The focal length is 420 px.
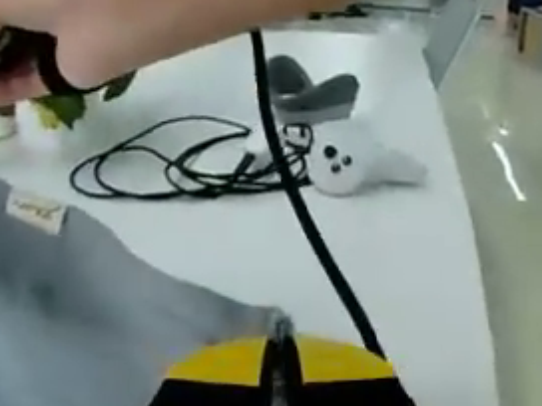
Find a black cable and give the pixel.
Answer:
(184,158)

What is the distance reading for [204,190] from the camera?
46.0 cm

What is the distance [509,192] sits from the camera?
1.97m

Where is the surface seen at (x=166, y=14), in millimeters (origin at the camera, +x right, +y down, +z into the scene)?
(-32, -55, 115)

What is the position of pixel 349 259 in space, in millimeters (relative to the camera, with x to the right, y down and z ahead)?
(68, 51, 366)

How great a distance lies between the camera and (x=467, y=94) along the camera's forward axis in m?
3.34

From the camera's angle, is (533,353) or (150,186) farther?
(533,353)

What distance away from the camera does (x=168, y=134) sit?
0.62 metres

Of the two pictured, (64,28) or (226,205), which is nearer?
(64,28)

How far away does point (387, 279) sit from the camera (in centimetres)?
34.1

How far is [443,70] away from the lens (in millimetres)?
954

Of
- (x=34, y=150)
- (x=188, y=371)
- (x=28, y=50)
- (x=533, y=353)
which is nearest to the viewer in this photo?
(x=188, y=371)

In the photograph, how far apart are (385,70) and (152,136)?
630 millimetres

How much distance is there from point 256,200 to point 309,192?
0.201 ft

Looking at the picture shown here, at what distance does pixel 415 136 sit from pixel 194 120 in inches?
13.61

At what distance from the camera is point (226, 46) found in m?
1.25

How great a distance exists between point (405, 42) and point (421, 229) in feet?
3.84

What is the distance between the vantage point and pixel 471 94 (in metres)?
3.34
